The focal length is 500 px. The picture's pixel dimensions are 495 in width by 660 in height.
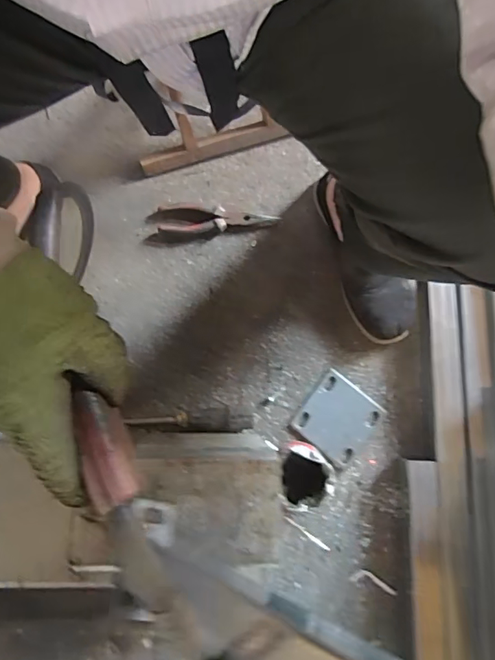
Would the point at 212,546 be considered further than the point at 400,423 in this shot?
No

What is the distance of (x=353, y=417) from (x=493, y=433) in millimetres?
192

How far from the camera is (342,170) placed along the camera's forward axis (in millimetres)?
385

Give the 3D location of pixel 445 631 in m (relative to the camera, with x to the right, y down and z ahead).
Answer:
(0.257, 0.389, 0.733)

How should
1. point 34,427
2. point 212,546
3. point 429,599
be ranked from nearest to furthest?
point 34,427, point 212,546, point 429,599

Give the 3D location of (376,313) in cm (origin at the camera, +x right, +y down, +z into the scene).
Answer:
(18.8, -2.8, 74.9)

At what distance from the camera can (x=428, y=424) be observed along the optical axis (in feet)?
2.52

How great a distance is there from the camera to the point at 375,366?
786mm

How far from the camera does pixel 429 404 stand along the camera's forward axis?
76.4 centimetres

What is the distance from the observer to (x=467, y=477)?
0.75 m

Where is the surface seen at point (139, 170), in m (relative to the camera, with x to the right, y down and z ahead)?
(-0.179, -0.265, 0.796)

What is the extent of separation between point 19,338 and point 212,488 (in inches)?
12.46

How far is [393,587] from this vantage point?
30.07 inches

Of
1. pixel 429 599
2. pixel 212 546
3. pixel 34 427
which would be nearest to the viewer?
pixel 34 427

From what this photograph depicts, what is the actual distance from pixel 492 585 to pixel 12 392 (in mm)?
725

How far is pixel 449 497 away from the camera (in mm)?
747

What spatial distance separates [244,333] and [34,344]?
540 mm

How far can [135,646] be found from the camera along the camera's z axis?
70.8 cm

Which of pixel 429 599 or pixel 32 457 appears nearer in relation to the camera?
pixel 32 457

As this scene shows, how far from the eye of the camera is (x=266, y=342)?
2.578 ft

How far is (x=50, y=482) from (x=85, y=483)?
0.02 m

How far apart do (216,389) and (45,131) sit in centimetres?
50.7

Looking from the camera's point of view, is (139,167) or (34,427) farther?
(139,167)
